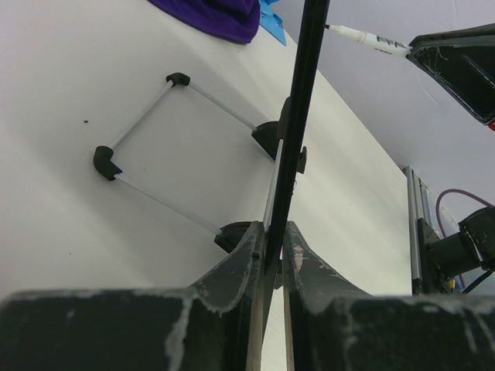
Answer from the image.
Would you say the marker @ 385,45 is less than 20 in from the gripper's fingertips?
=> yes
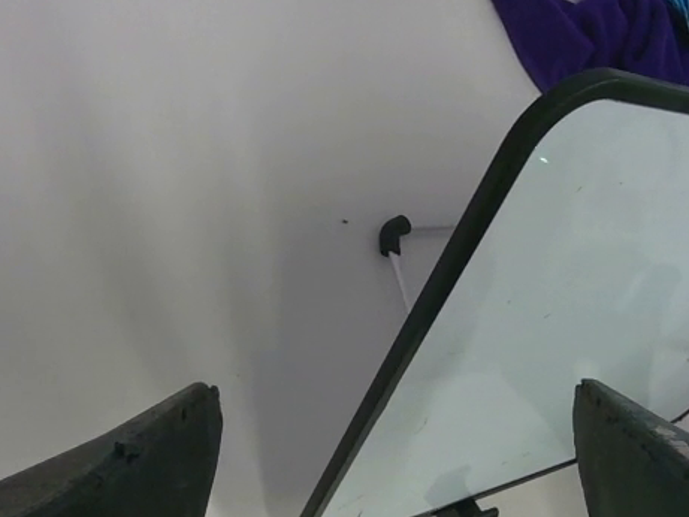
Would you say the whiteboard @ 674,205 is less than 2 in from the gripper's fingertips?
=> no
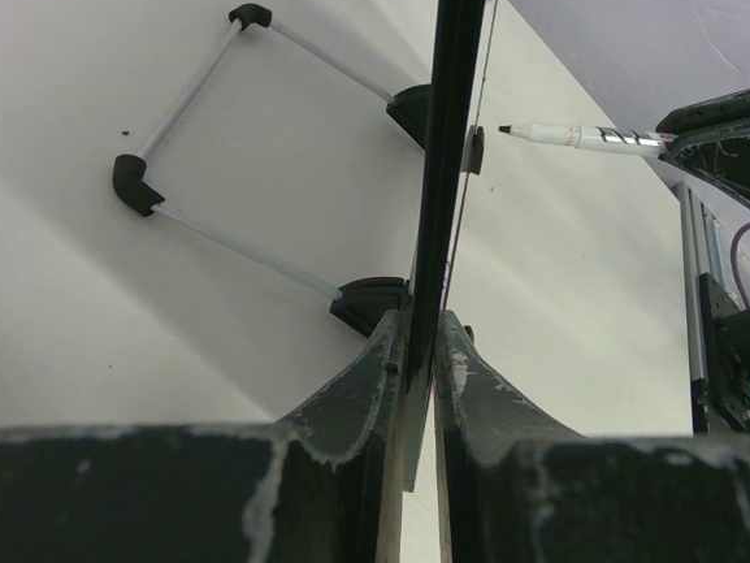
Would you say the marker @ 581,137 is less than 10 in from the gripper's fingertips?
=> yes
